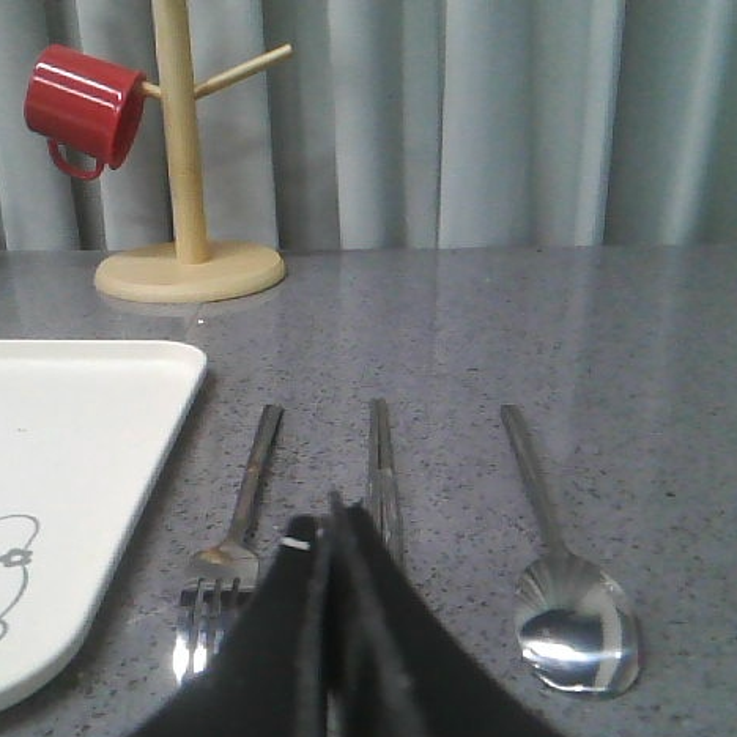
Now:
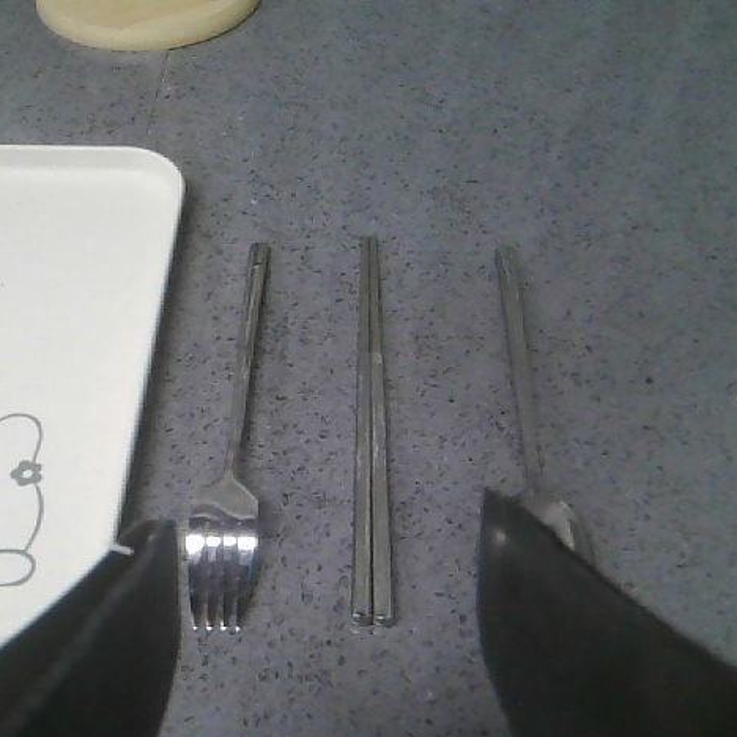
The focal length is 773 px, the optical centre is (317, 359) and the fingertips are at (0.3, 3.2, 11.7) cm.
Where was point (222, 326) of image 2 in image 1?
[234, 458]
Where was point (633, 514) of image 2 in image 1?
[676, 594]
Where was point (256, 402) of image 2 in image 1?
[263, 508]
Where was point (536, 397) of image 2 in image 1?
[554, 505]
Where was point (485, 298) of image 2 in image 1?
[494, 439]
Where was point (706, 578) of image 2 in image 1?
out of view
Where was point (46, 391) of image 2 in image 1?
[49, 499]
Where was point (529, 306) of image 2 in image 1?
[538, 444]
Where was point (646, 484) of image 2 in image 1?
[684, 570]
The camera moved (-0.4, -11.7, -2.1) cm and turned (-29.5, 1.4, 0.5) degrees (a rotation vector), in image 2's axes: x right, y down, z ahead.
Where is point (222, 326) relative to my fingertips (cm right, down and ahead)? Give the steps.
In image 1: (234, 458)
Lens distortion: small
Without the rotation = (234, 458) rotated by (29.5, -1.4, -0.5) degrees = (207, 44)
Parallax in y = 44 - 326 = -282 px
Pixels from centre = 44 - 359 = -315 px
Depth = (focal length × move down - pixels from centre × move ahead) / parallax = (773 × (-11.7) - (-315) × (-2.1)) / (-282) = (-9044.1 - 661.5) / (-282) = -9705.6 / (-282) = 34.4 cm
Right of the camera = (x - centre x) × depth / focal length = (222 - 317) × 34.4 / 773 = -4.2 cm
Down from the camera = (y - centre y) × depth / focal length = (326 - 359) × 34.4 / 773 = -1.5 cm
Offset = (right, down, depth) - fingertips = (-4.2, -1.5, 34.4) - (0.3, 3.2, 11.7) = (-4.5, -4.7, 22.7) cm
Would closing now pinch that exact spot? no
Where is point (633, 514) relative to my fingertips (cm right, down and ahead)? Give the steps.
In image 1: (676, 594)
Lens distortion: small
Without the rotation = (676, 594) rotated by (29.5, -1.4, -0.5) degrees = (647, 183)
Parallax in y = 183 - 514 = -331 px
Pixels from centre = 183 - 359 = -176 px
Depth = (focal length × move down - pixels from centre × move ahead) / parallax = (773 × (-11.7) - (-176) × (-2.1)) / (-331) = (-9044.1 - 369.6) / (-331) = -9413.7 / (-331) = 28.4 cm
Right of the camera = (x - centre x) × depth / focal length = (633 - 317) × 28.4 / 773 = 11.6 cm
Down from the camera = (y - centre y) × depth / focal length = (514 - 359) × 28.4 / 773 = 5.7 cm
Offset = (right, down, depth) - fingertips = (11.6, 5.7, 28.4) - (0.3, 3.2, 11.7) = (11.3, 2.5, 16.7) cm
Would closing now pinch that exact spot? no
